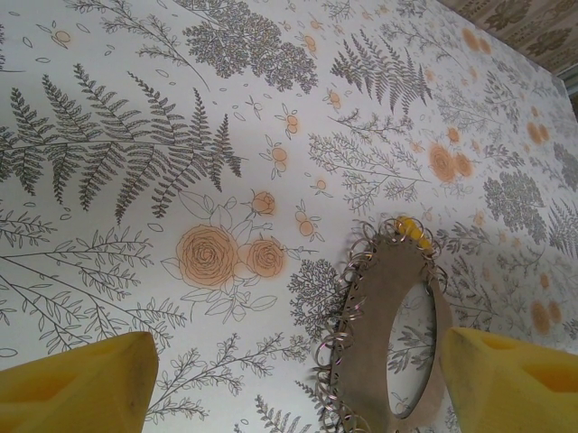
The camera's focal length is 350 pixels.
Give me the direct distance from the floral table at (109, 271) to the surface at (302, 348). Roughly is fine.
0.13 m
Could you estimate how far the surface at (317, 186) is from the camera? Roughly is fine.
0.29 m
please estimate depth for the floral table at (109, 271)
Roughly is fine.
0.19 m
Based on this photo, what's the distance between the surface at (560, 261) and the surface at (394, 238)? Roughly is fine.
0.33 m
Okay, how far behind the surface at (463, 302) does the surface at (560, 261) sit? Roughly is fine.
0.14 m
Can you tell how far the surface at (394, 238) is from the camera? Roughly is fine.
0.32 m
